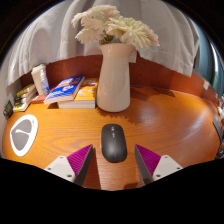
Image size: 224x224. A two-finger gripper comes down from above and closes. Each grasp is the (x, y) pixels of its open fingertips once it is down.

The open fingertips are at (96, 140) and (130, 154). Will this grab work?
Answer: Yes

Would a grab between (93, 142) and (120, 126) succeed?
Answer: No

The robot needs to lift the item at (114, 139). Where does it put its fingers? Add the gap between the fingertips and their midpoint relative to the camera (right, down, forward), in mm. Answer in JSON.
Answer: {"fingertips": [[96, 144], [128, 141]], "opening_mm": 81, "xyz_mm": [2, 79, 208]}

